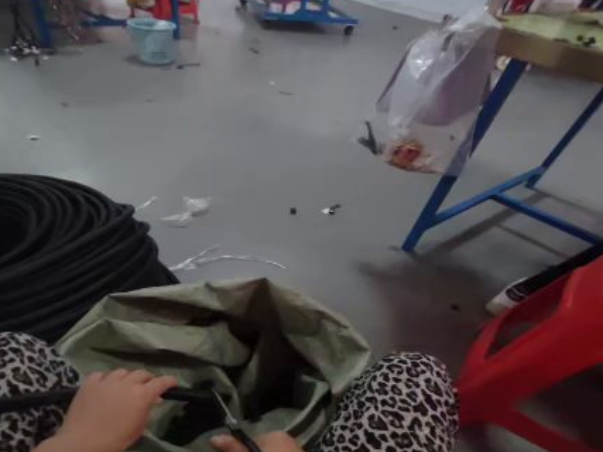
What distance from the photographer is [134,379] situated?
43.0 centimetres

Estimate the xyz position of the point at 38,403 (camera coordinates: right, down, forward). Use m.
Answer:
(-0.271, 0.244, 0.431)

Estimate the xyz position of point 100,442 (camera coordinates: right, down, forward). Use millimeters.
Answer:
(-171, 244, 352)

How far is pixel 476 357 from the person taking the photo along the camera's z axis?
931 mm

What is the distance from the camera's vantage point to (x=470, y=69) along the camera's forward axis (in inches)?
37.46

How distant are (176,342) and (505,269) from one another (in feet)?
3.596

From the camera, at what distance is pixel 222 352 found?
797mm

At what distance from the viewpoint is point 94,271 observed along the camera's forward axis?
0.801 m

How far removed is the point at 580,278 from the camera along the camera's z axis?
760 mm

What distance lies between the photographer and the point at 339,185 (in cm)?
178.2

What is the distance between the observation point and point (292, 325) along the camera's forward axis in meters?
0.802

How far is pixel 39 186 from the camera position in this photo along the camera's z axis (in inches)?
36.89

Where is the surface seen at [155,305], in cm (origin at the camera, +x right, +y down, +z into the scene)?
(-26.7, 19.6, 79.4)
